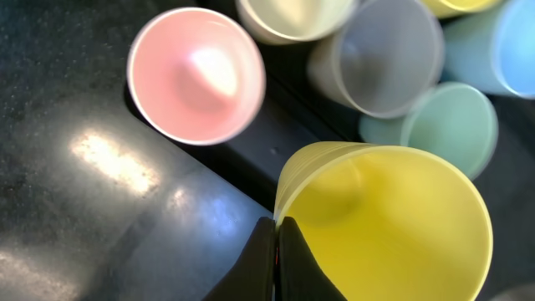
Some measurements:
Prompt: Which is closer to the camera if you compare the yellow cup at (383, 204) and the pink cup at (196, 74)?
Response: yellow cup

